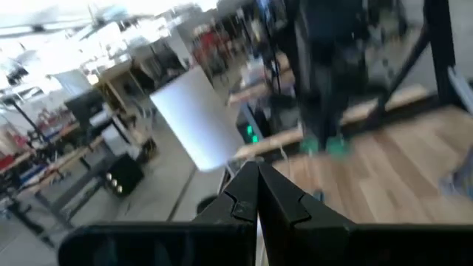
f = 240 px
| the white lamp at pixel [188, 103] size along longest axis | 0.254 meters. |
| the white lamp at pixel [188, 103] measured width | 0.151 meters. |
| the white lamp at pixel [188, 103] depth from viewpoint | 0.586 meters. |
